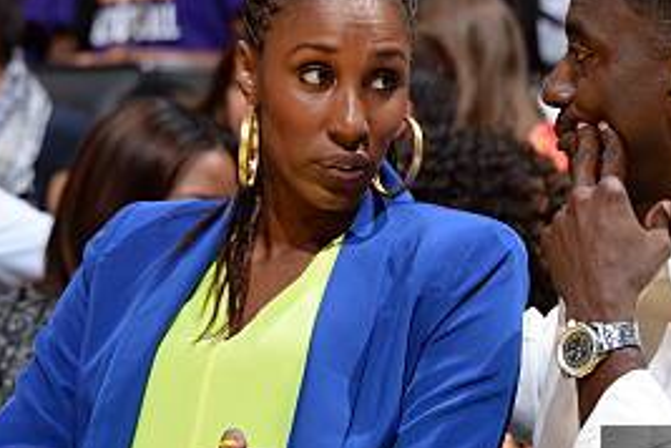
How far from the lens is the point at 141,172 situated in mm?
8842

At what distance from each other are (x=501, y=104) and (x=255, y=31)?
4.52m

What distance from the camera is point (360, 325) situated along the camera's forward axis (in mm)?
5762

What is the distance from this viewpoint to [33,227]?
391 inches

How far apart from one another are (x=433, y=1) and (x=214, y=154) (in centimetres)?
216

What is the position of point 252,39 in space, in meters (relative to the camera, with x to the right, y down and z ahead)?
(-0.09, -0.21, 5.98)

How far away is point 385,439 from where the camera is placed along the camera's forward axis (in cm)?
568

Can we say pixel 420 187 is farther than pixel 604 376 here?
Yes

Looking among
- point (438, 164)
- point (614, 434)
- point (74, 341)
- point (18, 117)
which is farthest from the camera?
point (18, 117)

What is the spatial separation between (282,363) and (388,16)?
16.1 inches

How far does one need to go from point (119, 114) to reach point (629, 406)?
12.9ft

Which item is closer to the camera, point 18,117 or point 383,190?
point 383,190

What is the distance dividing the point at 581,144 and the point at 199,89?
265 inches

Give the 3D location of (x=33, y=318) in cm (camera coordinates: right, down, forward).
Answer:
(-46, 14, 822)

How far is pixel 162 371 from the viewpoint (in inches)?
231

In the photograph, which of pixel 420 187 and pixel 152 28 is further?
pixel 152 28

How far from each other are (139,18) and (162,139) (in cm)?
482

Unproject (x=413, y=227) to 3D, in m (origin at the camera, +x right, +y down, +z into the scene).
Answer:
(0.09, 0.00, 5.90)

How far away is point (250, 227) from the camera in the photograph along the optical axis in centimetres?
606

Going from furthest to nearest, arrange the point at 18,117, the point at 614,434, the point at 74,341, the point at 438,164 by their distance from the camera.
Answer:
1. the point at 18,117
2. the point at 438,164
3. the point at 74,341
4. the point at 614,434

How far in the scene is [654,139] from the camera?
18.7 ft

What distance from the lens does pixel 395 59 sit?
5892 mm

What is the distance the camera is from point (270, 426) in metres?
5.71
